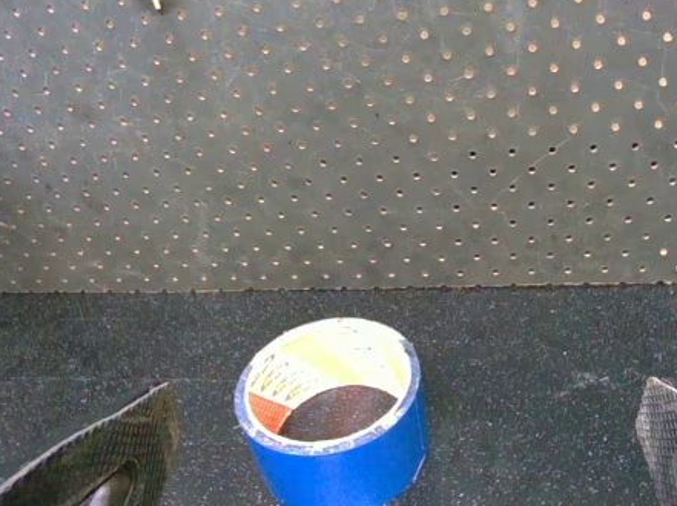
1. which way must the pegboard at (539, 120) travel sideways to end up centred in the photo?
left
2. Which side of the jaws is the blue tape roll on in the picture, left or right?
left
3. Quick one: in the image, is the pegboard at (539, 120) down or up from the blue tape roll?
up
